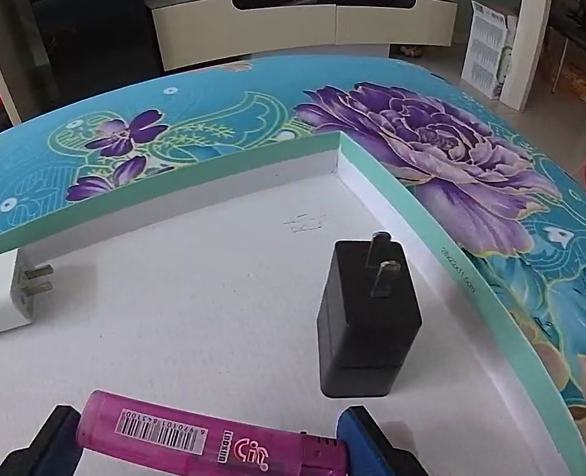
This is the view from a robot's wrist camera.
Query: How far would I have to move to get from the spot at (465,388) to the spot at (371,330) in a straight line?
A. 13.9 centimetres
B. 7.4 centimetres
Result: B.
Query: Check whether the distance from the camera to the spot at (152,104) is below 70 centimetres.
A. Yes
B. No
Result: A.
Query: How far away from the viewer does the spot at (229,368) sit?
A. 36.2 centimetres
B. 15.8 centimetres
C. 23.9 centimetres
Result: B.
